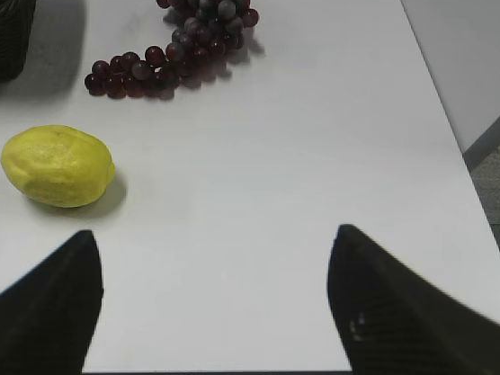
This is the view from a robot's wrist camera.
Input: Jaw opening for the lemon? Round it. Answer in a sentence.
Output: The width across the lemon works out to 8 centimetres.
Input: What distance separates the lemon from the camera? Round it. Answer in a sentence.
Output: Relative to the camera, the lemon sits at a depth of 33 centimetres.
